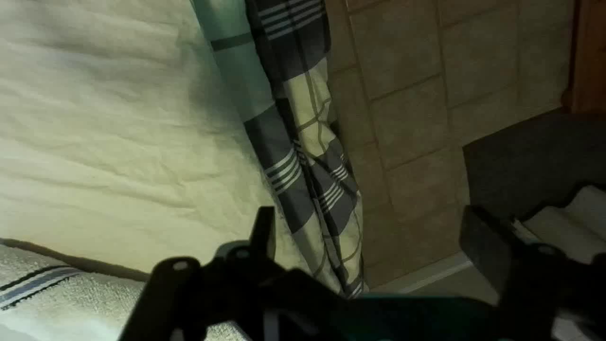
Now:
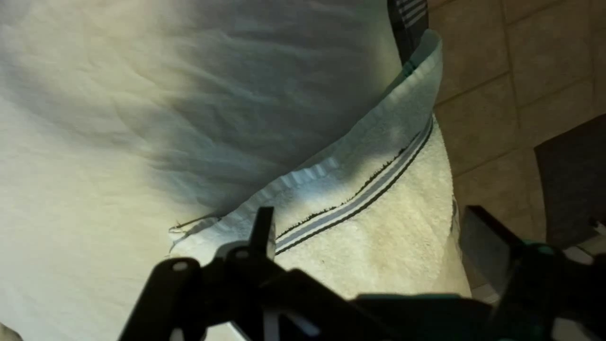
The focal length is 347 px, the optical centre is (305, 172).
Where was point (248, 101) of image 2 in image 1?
[42, 101]
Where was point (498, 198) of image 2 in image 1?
[428, 192]
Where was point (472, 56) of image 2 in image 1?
[407, 55]
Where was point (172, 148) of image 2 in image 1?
out of view
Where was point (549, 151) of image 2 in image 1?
[476, 151]
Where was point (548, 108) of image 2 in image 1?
[476, 110]
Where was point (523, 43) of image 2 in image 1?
[456, 47]
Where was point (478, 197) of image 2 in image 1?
[410, 190]
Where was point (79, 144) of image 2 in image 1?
out of view
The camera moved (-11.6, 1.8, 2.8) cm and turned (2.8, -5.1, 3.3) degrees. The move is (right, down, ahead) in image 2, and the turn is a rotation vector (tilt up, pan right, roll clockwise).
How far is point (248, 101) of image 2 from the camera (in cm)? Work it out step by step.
Same point in image 1: (42, 101)
Lens distortion: small
Without the rotation = (42, 101) rotated by (-2.8, 5.1, -3.3) degrees = (86, 136)
Disparity in x = 86 - 248 = -162 px
Pixels from centre = 86 - 305 = -219 px
Depth = (focal length * move right - pixels from centre * move ahead) / disparity = (347 * (-11.6) - (-219) * 2.8) / (-162) = (-4025.2 - (-613.2)) / (-162) = -3412 / (-162) = 21.1 cm
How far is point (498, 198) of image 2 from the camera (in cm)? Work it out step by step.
Same point in image 1: (428, 192)
Lens distortion: small
Without the rotation = (428, 192) rotated by (-2.8, 5.1, -3.3) degrees = (466, 202)
Disparity in x = 466 - 498 = -32 px
Pixels from centre = 466 - 305 = 161 px
Depth = (focal length * move right - pixels from centre * move ahead) / disparity = (347 * (-11.6) - 161 * 2.8) / (-32) = (-4025.2 - 450.8) / (-32) = -4476 / (-32) = 139.9 cm
